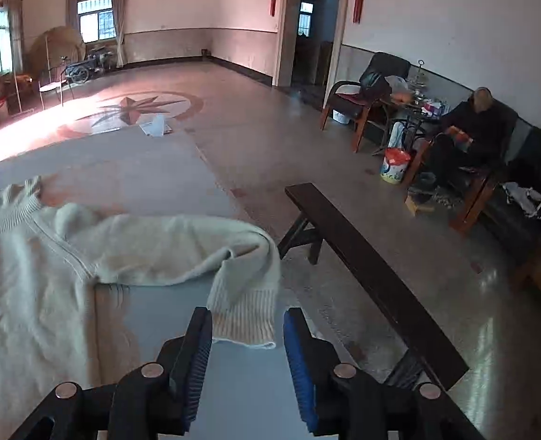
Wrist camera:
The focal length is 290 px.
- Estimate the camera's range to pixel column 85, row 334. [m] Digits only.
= 0.269
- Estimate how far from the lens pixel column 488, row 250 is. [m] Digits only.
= 1.852
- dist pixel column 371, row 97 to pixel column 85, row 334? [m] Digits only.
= 3.218
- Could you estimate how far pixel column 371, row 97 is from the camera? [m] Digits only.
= 2.816
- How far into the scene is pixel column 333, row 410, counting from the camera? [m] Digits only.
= 0.065
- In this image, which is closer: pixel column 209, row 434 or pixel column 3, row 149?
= pixel column 209, row 434
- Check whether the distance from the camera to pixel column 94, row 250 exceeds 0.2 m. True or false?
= True.
